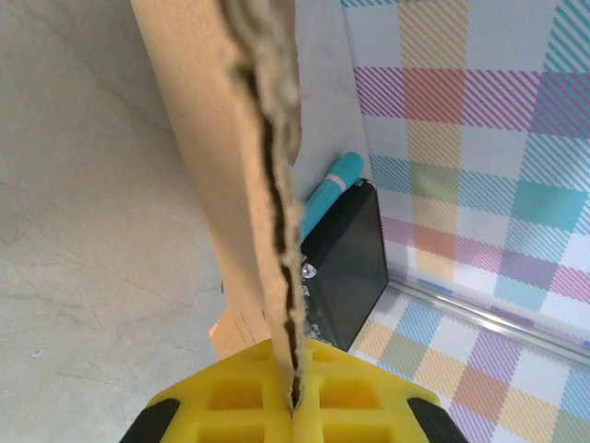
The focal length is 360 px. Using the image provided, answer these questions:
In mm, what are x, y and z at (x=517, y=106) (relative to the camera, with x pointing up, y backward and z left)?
(153, -472, -300)

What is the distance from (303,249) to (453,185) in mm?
304

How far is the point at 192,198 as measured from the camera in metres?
0.391

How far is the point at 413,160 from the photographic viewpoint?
0.642 m

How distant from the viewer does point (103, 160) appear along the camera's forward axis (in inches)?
12.05

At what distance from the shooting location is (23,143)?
258 mm

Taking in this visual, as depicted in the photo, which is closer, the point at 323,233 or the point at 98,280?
the point at 98,280

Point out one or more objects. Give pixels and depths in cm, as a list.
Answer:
- case [346,268]: 59.0 cm

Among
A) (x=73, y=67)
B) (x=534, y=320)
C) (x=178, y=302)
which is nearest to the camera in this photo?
(x=73, y=67)

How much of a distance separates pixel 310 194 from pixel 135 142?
0.299 meters

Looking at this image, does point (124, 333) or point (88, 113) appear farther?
point (124, 333)

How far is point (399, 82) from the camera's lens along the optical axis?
54.6cm

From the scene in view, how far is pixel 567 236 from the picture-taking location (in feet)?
1.883

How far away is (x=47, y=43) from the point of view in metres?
0.253

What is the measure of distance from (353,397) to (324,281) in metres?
0.480

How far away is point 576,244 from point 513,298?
0.746ft

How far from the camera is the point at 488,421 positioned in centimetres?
73.0

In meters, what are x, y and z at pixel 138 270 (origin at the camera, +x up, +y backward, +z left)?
(-0.049, -0.364, 0.152)
